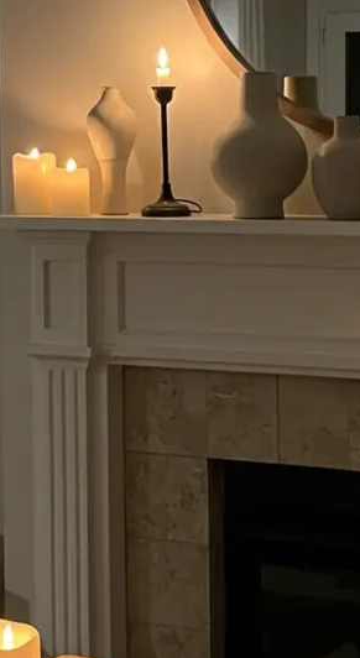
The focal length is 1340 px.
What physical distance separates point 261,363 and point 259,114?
0.47 meters

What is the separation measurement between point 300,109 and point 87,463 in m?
0.82

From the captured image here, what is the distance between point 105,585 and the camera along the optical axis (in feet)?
9.00

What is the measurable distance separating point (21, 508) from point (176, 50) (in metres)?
1.01

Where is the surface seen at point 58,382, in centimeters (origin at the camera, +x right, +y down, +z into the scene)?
(-24, 11, 272)

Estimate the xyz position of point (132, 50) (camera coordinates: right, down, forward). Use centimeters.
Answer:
(-10, -56, 268)

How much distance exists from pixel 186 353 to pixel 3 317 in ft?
1.60

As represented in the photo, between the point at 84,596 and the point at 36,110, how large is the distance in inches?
39.3

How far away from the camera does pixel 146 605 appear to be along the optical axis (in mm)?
2769

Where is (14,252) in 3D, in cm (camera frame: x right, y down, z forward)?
(-35, -16, 282)

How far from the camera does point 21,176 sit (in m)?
2.69

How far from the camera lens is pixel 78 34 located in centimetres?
273

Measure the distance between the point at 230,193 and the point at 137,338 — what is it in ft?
1.21

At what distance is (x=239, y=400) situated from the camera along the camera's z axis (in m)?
2.63

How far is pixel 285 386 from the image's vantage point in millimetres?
2583

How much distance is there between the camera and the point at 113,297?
2.65 meters

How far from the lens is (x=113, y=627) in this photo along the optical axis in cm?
276

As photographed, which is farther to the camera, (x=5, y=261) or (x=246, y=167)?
(x=5, y=261)

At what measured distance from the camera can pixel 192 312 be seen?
259 cm
